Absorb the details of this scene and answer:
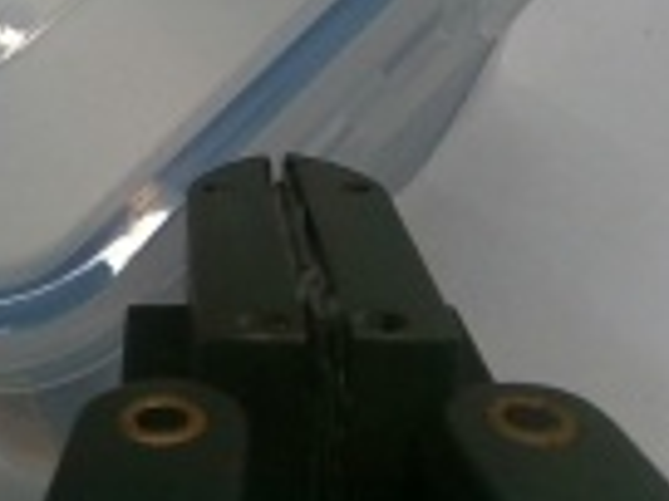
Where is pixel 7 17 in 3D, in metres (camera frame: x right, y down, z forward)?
(-0.037, -0.027, 0.117)

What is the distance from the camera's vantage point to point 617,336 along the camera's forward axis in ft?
0.583

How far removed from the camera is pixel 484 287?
18.0 centimetres

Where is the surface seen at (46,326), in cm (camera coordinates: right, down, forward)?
(-2.9, 0.8, 10.5)

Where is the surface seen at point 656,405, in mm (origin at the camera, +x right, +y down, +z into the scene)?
(48, 23, 173)

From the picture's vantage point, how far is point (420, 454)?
0.078 meters

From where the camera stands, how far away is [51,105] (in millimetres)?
113

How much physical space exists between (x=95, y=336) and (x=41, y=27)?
0.143 feet

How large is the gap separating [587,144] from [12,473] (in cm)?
11.2

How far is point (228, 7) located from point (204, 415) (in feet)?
0.202

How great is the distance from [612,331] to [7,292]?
0.348 feet

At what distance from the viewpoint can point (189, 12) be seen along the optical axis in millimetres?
119

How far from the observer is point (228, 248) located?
88 mm

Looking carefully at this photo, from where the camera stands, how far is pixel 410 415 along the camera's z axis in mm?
79

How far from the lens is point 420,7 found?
126 mm

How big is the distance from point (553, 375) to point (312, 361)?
102 mm

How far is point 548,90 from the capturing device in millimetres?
199

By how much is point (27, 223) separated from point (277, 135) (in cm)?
2.8
